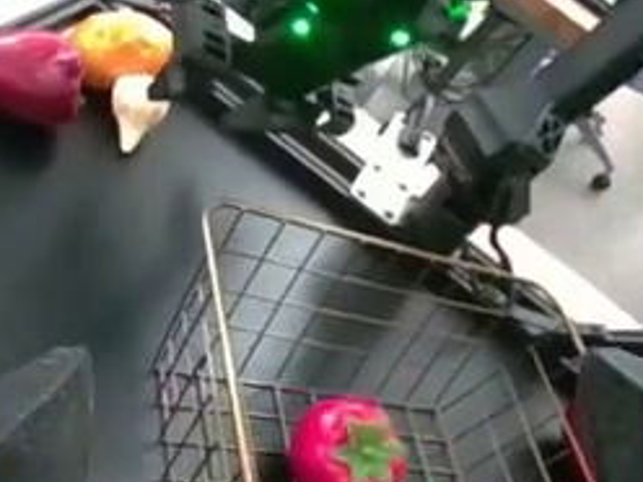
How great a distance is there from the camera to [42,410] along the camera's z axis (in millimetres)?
85

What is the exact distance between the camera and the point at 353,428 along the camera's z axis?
49.5 cm

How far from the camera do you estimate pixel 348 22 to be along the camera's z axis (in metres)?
0.524

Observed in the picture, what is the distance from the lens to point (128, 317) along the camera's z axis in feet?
1.789

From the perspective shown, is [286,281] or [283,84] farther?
[286,281]

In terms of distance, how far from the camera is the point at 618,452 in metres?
0.098

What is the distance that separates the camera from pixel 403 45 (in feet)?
1.758

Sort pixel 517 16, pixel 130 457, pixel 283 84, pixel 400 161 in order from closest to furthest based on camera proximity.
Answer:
pixel 130 457 → pixel 283 84 → pixel 400 161 → pixel 517 16

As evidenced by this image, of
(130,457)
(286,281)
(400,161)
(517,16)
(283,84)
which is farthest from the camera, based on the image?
(517,16)

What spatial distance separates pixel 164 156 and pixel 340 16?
220 mm

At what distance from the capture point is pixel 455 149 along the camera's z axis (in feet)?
2.368

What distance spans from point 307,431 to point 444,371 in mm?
218

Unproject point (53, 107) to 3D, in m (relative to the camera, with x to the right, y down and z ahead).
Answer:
(-0.191, -0.095, 0.585)

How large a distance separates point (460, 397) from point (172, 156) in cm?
30.0

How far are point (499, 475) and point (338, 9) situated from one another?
1.188 ft

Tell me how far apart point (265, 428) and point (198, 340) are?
75mm

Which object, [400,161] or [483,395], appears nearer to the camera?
[483,395]

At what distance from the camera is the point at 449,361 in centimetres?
69.5

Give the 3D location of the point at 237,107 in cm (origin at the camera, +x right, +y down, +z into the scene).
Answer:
(-6.6, -10.3, 65.0)

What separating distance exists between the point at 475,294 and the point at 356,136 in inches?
7.75

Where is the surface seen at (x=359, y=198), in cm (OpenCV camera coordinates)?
(3.2, -3.8, 75.0)

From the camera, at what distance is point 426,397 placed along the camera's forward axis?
25.60 inches
